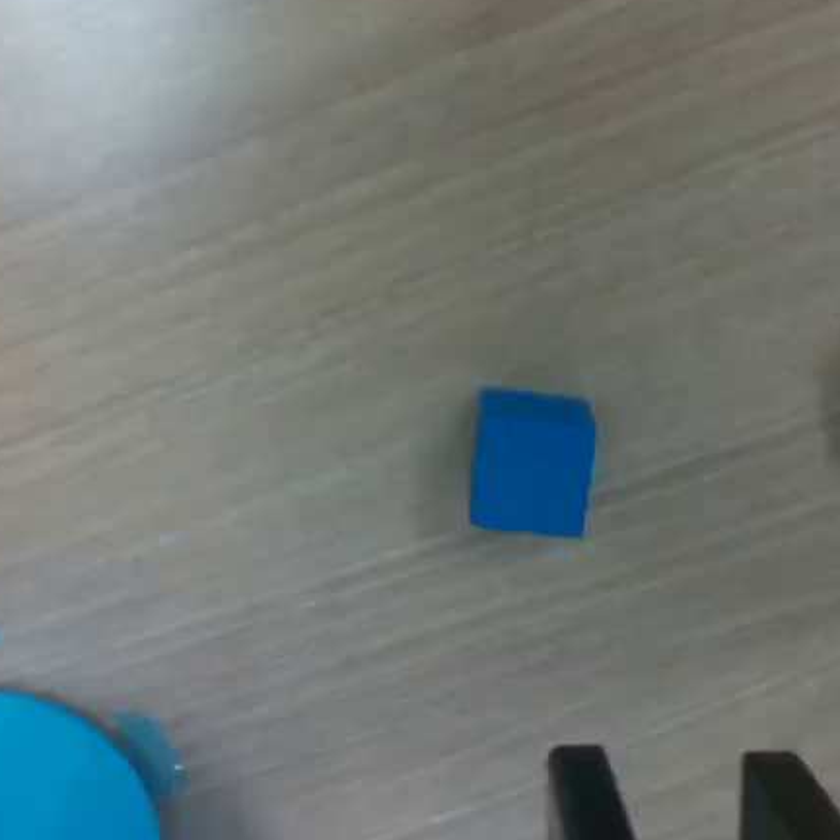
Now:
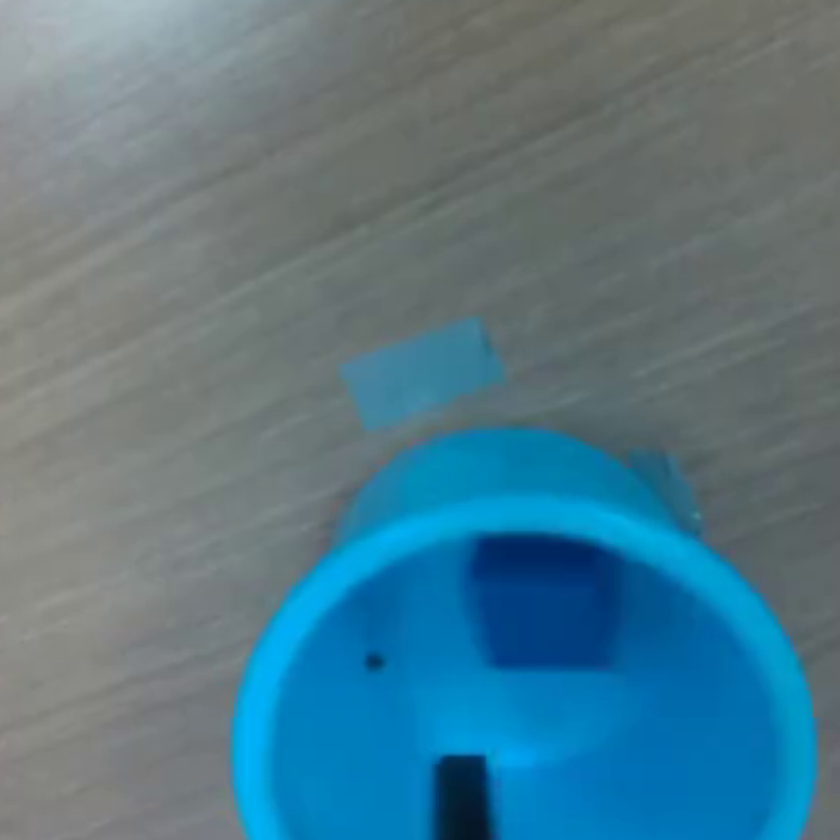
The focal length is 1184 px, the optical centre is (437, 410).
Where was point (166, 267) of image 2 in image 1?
out of view
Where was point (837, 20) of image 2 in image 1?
[274, 366]
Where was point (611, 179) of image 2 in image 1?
[87, 481]
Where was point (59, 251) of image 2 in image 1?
out of view
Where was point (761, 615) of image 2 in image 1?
out of view
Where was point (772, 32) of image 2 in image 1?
[220, 371]
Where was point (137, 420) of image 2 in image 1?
out of view
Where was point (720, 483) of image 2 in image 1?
[196, 739]
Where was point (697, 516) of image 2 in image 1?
[176, 767]
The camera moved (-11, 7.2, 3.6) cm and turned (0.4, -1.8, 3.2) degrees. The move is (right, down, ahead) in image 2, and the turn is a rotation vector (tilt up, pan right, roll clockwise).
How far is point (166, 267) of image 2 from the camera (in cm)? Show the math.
Same point in image 1: out of view, so can't triangulate
Depth ≈ 26.0 cm
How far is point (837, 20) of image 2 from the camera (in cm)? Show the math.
Same point in image 1: (274, 366)
Lens distortion: small
Without the rotation = (274, 366) rotated by (-0.4, 1.8, -3.2) degrees = (310, 383)
Shift in x = 310 - 837 = -527 px
Pixels from centre = 310 - 437 = -127 px
Depth = (focal length * move right - pixels from centre * move ahead) / shift = (1184 * (-11) - (-127) * 3.6) / (-527) = (-13024 - (-457.2)) / (-527) = -12566.8 / (-527) = 23.8 cm
